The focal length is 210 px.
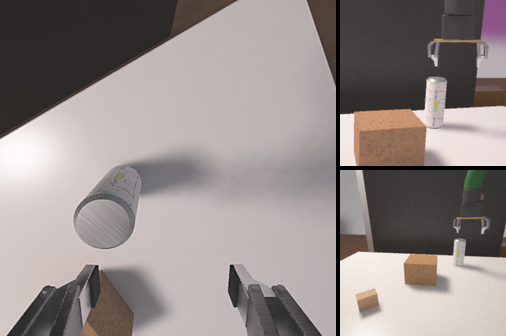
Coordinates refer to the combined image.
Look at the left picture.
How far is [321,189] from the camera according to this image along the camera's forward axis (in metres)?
0.339

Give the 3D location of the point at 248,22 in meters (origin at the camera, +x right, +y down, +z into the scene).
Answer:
(0.105, -0.192, 0.281)

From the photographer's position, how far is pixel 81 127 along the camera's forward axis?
0.291 meters

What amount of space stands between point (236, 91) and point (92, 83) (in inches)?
34.08

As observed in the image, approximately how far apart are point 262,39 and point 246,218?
259mm

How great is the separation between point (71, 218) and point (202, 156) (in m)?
0.218

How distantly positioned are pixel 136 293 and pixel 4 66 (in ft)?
2.004

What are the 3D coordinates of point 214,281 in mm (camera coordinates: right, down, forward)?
(77, 192, 358)

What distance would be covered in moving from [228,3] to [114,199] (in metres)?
1.141

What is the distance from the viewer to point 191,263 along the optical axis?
1.142ft

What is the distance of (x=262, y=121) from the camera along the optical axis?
309 millimetres

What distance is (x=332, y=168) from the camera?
33.3cm

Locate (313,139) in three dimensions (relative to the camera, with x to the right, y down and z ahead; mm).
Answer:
(217, -43, 321)

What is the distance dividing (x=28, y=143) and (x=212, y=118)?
0.851 feet

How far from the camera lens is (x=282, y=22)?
284 mm

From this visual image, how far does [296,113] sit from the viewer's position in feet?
1.020

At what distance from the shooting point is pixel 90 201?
0.578 feet

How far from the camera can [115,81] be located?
28.3 centimetres
